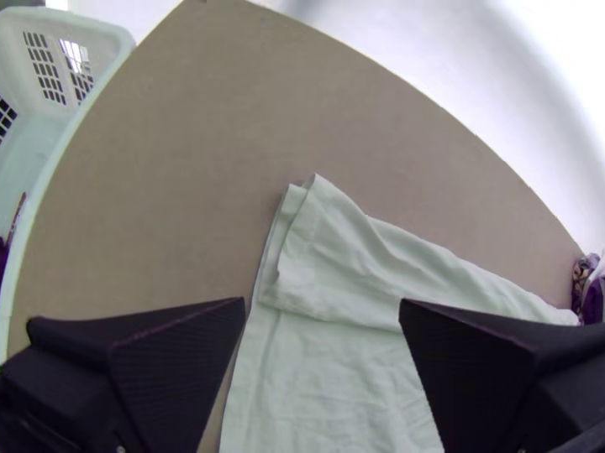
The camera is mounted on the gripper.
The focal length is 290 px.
Q1. Depth estimate for the shirt at x=333, y=377, please.
A1. about 24.4 cm

Q2. Range to point x=168, y=300?
A2. about 21.4 cm

Q3. Now find how far point x=168, y=300 is from point x=485, y=427.
A3. about 22.7 cm

Q4. From the camera, how far is point x=159, y=122?
A4. about 23.0 cm

Q5. From where the camera stands, is point x=485, y=427 or point x=133, y=60 closer?
A5. point x=485, y=427

Q6. Which one's nearer, point x=218, y=228 or point x=274, y=39?
A6. point x=218, y=228

